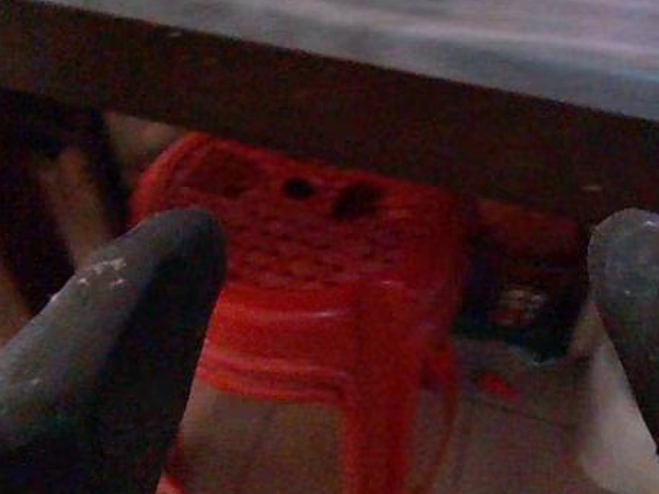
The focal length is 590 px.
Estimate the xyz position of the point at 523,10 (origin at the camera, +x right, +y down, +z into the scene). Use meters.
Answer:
(0.073, -0.089, 0.212)

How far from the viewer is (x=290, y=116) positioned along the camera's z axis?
0.843ft

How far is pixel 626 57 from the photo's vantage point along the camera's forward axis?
18.9 cm

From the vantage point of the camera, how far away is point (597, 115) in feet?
0.68

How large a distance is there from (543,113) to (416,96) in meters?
0.05

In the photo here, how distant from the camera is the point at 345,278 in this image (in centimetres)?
44.4

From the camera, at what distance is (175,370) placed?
3.26 inches

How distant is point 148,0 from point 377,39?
0.09 metres

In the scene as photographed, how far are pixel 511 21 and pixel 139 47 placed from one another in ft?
0.51

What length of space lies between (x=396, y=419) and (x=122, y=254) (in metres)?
0.45

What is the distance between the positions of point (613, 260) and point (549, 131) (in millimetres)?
137

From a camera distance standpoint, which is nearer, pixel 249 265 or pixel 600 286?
pixel 600 286

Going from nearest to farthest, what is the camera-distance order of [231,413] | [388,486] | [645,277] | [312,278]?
1. [645,277]
2. [312,278]
3. [388,486]
4. [231,413]

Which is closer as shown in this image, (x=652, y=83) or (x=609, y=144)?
(x=652, y=83)

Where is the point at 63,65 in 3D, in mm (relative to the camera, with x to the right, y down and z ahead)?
(-124, -85, 280)

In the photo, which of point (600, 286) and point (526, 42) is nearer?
point (600, 286)

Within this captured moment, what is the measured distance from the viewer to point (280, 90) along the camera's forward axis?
0.25 meters

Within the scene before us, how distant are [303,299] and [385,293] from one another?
0.198 ft

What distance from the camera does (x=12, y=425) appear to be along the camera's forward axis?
0.197 ft

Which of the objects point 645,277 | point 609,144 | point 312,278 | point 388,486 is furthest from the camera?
point 388,486

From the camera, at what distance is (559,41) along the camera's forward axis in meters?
0.20

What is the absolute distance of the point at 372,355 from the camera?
0.45 metres

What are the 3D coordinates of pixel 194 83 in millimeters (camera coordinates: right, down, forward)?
(-59, -72, 261)
